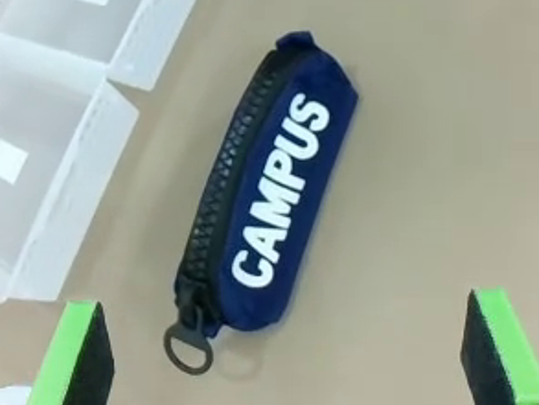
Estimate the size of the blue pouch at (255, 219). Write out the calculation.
True size ≈ 24.9 cm
Endpoints: (203, 372), (315, 45)
Size in the image = √((315 - 203)² + (372 - 45)²) = 346 px
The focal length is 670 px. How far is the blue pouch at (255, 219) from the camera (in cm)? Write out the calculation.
Depth = focal length × true size / size in the image = 670 × 24.9 / 346 = 48.2 cm
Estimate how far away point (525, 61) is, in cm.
49.0
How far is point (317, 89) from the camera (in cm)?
51.0
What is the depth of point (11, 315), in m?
0.59
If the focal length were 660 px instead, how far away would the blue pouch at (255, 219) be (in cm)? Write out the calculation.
Depth = focal length × true size / size in the image = 660 × 24.9 / 346 = 47.5 cm
